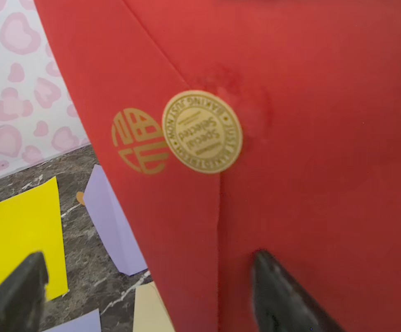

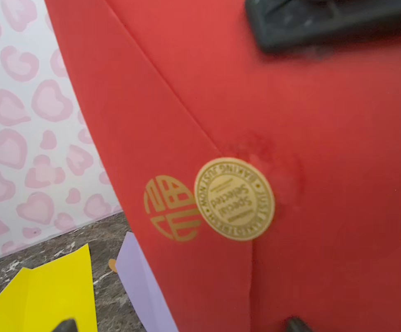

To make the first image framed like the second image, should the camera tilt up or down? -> up
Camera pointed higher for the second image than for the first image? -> yes
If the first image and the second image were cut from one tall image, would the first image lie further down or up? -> down
